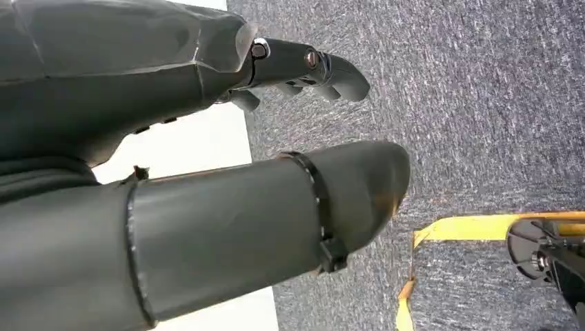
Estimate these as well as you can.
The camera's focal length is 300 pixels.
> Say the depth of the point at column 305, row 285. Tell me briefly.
Around 85.1 cm.
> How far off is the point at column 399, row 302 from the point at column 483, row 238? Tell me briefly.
About 23.3 cm apart.
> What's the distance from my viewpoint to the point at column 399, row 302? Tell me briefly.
Roughly 62.2 cm from the viewpoint.
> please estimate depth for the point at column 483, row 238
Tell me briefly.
Roughly 49.2 cm from the viewpoint.
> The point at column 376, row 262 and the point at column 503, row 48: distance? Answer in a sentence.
My estimate is 47.0 cm.
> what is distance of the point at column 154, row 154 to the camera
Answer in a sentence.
That's 87.6 cm.
